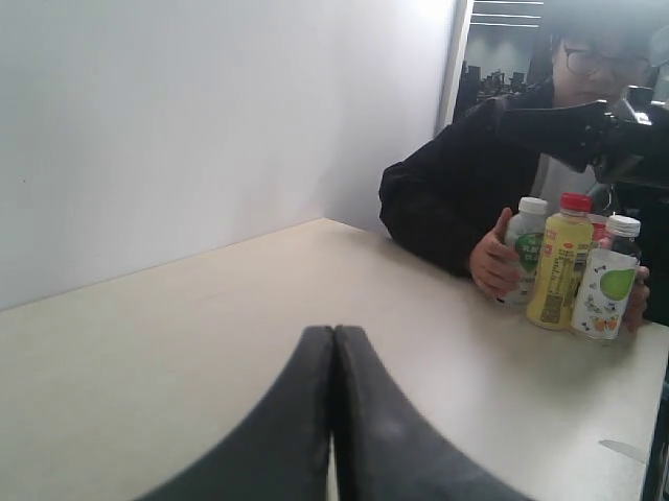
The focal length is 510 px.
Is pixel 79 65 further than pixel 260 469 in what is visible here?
Yes

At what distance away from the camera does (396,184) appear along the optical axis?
3.467 ft

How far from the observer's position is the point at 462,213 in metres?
1.044

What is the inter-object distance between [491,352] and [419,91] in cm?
96.1

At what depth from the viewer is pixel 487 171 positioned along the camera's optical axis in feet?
3.305

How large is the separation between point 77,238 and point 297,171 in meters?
0.483

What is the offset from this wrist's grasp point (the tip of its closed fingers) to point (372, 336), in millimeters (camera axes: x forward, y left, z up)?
(565, -52, -114)

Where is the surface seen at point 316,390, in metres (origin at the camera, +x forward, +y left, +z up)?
(0.087, 0.003, -0.028)

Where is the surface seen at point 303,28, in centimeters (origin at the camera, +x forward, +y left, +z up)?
(99.2, 5.6, 38.2)

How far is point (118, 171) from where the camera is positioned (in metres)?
0.755

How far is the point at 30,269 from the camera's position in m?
0.687

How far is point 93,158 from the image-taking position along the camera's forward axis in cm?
72.0

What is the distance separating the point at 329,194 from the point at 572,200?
618mm

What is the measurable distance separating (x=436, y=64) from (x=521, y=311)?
92.6cm

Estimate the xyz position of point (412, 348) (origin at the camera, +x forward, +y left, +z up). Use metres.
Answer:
(0.667, -0.103, -0.157)

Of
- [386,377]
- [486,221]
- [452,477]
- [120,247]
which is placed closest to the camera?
[452,477]

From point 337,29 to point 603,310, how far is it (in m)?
0.737

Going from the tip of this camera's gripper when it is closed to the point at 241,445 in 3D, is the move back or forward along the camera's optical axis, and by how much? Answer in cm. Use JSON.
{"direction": "back", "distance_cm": 4.9}

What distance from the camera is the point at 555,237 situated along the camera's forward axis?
71.2 cm

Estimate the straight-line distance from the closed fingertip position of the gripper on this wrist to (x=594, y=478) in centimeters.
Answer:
47.4

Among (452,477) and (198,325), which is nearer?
(452,477)

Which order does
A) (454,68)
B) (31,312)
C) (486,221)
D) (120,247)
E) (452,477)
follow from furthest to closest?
(454,68) → (486,221) → (120,247) → (31,312) → (452,477)

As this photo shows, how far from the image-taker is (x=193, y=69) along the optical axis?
32.03 inches

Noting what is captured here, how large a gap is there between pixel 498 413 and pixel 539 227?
1.038 feet

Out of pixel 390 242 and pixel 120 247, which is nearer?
pixel 120 247

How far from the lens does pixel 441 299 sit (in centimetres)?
81.8

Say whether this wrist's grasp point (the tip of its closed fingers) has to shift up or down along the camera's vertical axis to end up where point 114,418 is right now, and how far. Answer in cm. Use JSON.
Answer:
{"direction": "down", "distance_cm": 15.1}
